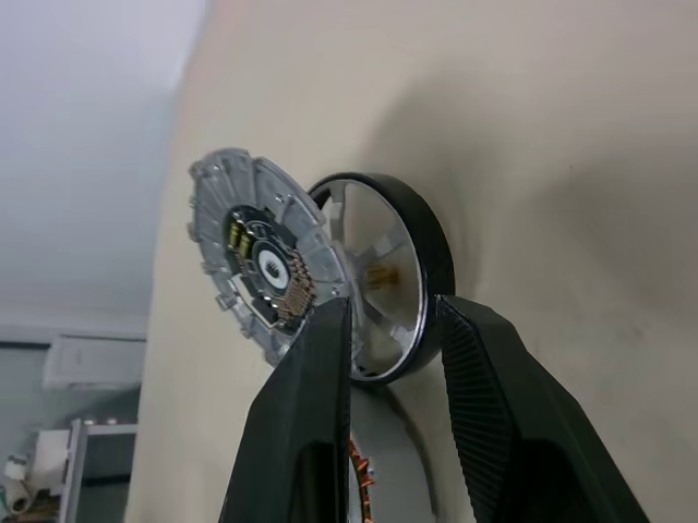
The spoked rotor seen at (390, 279) has a depth from the camera of 18cm.
Between point (354, 159) and point (326, 248), the object deeper in the scene is point (354, 159).
Along the camera's viewing axis, point (262, 440) is 6cm out.
Point (551, 301) appears at a camera distance of 13cm.
The picture puts point (370, 166) at a depth of 20cm.
